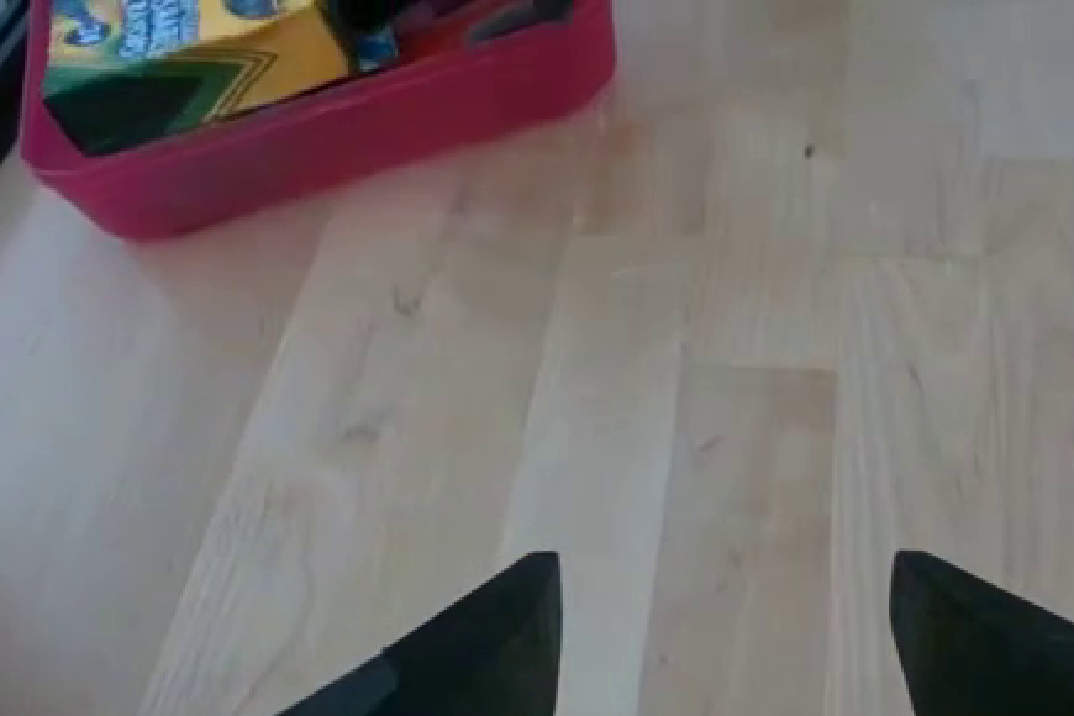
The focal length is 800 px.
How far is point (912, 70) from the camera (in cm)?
30.0
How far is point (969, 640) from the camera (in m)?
0.085
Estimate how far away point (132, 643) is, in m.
0.231
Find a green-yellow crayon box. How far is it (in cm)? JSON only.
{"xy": [166, 65], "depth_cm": 27.9}
